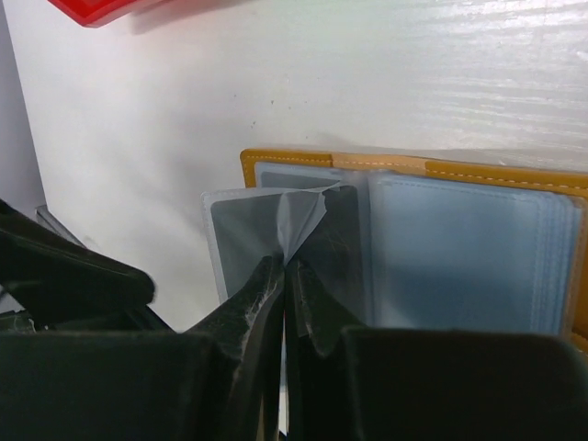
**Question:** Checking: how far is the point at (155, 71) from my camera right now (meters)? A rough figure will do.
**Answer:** about 0.25 m

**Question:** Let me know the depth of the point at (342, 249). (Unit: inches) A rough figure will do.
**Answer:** about 6 in

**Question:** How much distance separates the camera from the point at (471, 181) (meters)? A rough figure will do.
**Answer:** about 0.12 m

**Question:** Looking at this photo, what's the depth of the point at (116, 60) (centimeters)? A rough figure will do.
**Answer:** about 29 cm

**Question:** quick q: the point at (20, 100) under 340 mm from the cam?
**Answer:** no

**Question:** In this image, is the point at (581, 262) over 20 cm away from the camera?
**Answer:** no

